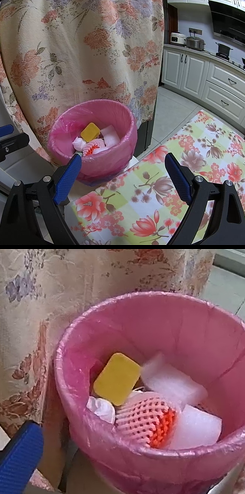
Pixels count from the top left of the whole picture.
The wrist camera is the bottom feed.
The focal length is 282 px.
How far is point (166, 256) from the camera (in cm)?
38.1
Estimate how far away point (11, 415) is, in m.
0.226
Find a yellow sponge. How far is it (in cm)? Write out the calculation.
Location: (117, 377)
Edges: (101, 369), (132, 390)
Span in the image = √((132 - 101)² + (390 - 369)²) = 37 px
Actual span ≈ 5.2 cm
Depth = focal length × actual span / span in the image = 282 × 5.2 / 37 = 39.6 cm
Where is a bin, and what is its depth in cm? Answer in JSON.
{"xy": [167, 405], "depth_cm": 33.5}
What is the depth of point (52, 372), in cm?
29.4
